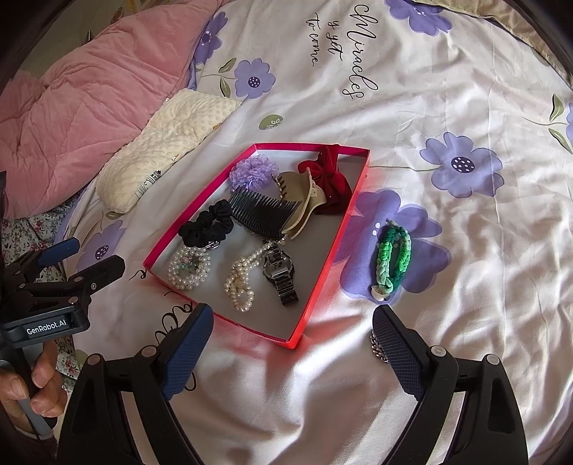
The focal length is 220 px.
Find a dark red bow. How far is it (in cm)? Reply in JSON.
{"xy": [325, 173], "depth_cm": 28.3}
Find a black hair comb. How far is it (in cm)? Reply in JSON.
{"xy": [265, 215], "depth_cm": 24.9}
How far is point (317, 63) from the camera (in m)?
0.377
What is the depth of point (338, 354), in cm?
16.1
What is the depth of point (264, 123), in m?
0.446
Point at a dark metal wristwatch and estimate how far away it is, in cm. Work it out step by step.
Pixel: (277, 268)
Edges: (270, 282), (294, 267)
Apparent size = √((294 − 270)² + (282 − 267)²) = 28 px
Actual size ≈ 2.7 cm
Distance = focal length × actual size ÷ apparent size = 220 × 2.7 ÷ 28 = 21.2 cm
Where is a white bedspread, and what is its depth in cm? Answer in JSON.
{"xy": [442, 92], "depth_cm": 28.5}
